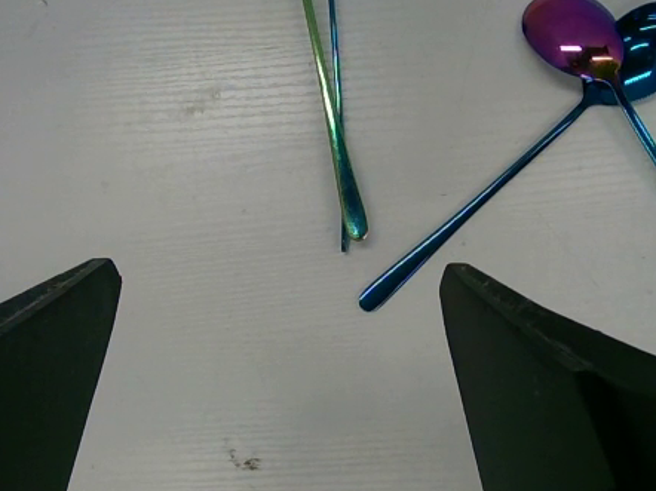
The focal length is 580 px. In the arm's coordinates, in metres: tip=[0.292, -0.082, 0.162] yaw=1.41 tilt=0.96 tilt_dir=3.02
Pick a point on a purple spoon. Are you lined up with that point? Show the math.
Purple spoon: pixel (569, 30)
Spot straight below the gripper: (303, 262)
Offset right in the picture ≈ 0.128 m
Offset up in the picture ≈ 0.112 m
Picture right, in the arm's axes = (cos(yaw), sin(yaw)) = (cos(1.41), sin(1.41)) = (0.160, 0.987)
Picture up, in the arm's axes = (-sin(yaw), cos(yaw)) = (-0.987, 0.160)
Move = offset right * picture right + offset up * picture up = 0.128 * (0.160, 0.987) + 0.112 * (-0.987, 0.160) = (-0.090, 0.144) m
Goal = tip + move = (0.292, -0.082) + (-0.090, 0.144) = (0.202, 0.062) m
Distance to move = sqrt((-0.090)^2 + 0.144^2) = 0.170 m
Lined up (within 0.02 m)? 0.170 >= 0.02, so no
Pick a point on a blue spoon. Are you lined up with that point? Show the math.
Blue spoon: pixel (655, 43)
Spot straight below the gripper: (303, 262)
Offset right in the picture ≈ 0.164 m
Offset up in the picture ≈ 0.103 m
Picture right, in the arm's axes = (cos(yaw), sin(yaw)) = (cos(1.41), sin(1.41)) = (0.160, 0.987)
Picture up, in the arm's axes = (-sin(yaw), cos(yaw)) = (-0.987, 0.160)
Move = offset right * picture right + offset up * picture up = 0.164 * (0.160, 0.987) + 0.103 * (-0.987, 0.160) = (-0.075, 0.178) m
Goal = tip + move = (0.292, -0.082) + (-0.075, 0.178) = (0.217, 0.096) m
Distance to move = sqrt((-0.075)^2 + 0.178^2) = 0.193 m
Lined up (within 0.02 m)? 0.193 >= 0.02, so no
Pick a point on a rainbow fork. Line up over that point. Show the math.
Rainbow fork: pixel (313, 51)
Spot straight below the gripper: (303, 262)
Offset right in the picture ≈ 0.005 m
Offset up in the picture ≈ 0.109 m
Picture right, in the arm's axes = (cos(yaw), sin(yaw)) = (cos(1.41), sin(1.41)) = (0.160, 0.987)
Picture up, in the arm's axes = (-sin(yaw), cos(yaw)) = (-0.987, 0.160)
Move = offset right * picture right + offset up * picture up = 0.005 * (0.160, 0.987) + 0.109 * (-0.987, 0.160) = (-0.107, 0.022) m
Goal = tip + move = (0.292, -0.082) + (-0.107, 0.022) = (0.185, -0.060) m
Distance to move = sqrt((-0.107)^2 + 0.022^2) = 0.109 m
Already lined up (within 0.02 m)? 0.109 >= 0.02, so no
